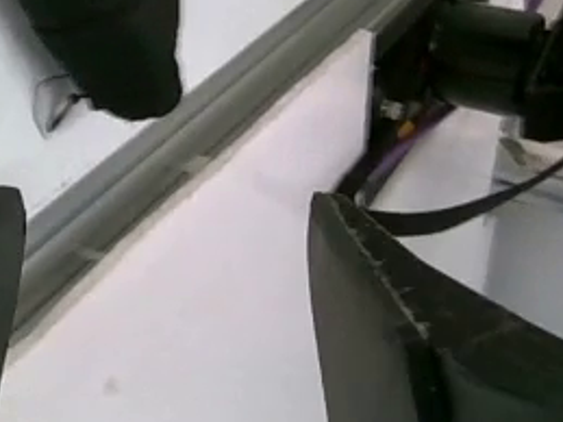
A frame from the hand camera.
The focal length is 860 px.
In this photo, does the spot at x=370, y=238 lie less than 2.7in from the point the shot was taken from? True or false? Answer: False.
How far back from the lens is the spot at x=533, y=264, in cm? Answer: 92.5cm.
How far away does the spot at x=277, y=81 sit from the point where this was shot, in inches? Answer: 14.3in.
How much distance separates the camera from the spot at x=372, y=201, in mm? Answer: 502mm.
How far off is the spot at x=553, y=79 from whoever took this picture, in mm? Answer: 453mm.
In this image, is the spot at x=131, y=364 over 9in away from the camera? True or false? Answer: True.
